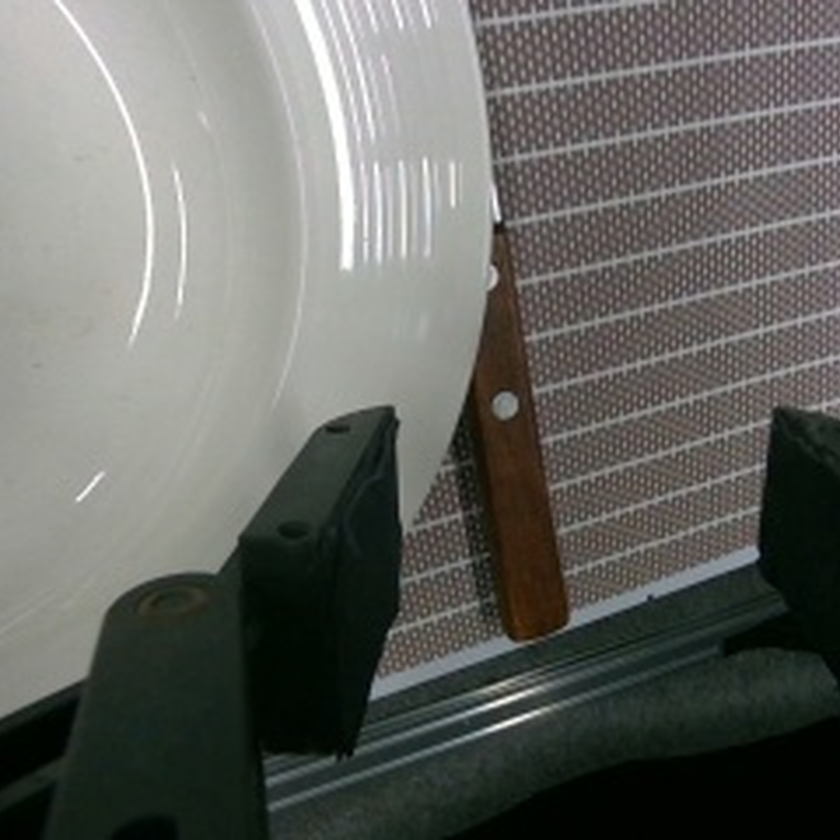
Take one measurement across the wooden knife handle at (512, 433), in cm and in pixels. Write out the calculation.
Actual span ≈ 1.4 cm
Endpoints: (475, 440), (537, 430)
Span in pixels = √((537 - 475)² + (440 - 430)²) = 63 px
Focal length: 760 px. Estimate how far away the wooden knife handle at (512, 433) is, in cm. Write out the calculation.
Distance = focal length · actual span / span in pixels = 760 · 1.4 / 63 = 16.9 cm
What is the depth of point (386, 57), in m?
0.111
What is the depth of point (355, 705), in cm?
7.4
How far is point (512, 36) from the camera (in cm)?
14.6
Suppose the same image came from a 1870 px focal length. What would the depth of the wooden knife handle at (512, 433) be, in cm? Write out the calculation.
Distance = focal length · actual span / span in pixels = 1870 · 1.4 / 63 = 41.6 cm
